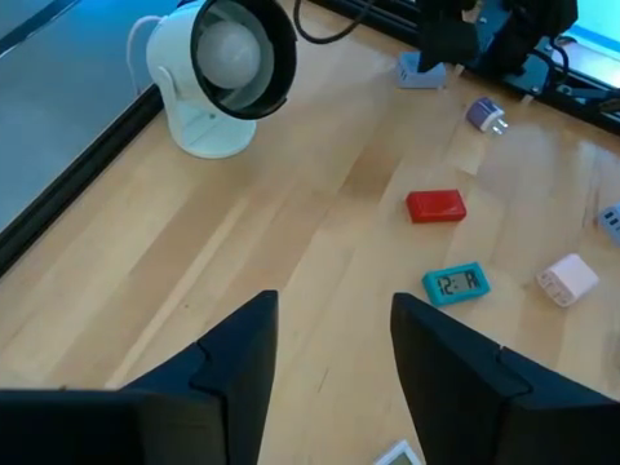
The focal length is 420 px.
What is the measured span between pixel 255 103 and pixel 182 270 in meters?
0.18

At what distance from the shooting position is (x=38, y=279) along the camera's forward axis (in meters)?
0.39

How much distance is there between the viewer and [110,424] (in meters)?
0.04

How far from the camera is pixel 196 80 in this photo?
0.37m

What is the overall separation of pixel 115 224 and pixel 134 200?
0.03 meters

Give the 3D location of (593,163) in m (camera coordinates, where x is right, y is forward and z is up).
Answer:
(0.385, 0.580, 0.094)

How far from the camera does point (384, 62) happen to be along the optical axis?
61.6cm

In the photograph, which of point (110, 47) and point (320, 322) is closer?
point (320, 322)

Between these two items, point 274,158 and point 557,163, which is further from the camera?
point 557,163

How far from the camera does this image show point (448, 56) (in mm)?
466

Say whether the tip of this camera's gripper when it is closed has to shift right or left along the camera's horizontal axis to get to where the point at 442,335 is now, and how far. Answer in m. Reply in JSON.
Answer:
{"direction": "right", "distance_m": 0.019}

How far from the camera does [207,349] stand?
0.07 metres

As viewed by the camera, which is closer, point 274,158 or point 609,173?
point 274,158

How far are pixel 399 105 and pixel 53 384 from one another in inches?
20.20

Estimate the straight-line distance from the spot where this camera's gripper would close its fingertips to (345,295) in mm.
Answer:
327

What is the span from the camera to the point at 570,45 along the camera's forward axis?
69.4 cm

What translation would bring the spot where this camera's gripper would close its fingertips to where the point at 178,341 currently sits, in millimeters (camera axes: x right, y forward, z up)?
(-128, 274, -81)

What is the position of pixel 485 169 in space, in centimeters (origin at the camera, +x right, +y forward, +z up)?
(22.3, 54.3, 8.0)

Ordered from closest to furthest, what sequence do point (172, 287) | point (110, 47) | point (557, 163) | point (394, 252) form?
point (172, 287), point (394, 252), point (557, 163), point (110, 47)

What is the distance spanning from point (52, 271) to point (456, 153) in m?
0.49

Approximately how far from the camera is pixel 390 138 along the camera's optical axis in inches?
21.47

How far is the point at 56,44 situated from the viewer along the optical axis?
1719mm

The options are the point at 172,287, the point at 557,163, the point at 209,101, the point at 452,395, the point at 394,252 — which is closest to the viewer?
the point at 452,395

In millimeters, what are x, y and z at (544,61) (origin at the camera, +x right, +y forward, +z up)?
(343, 624, 251)

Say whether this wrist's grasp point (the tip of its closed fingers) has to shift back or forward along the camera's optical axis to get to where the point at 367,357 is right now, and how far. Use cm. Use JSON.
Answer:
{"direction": "forward", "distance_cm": 29.5}

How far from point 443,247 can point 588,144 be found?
30.1 centimetres

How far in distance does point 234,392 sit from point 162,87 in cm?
40.7
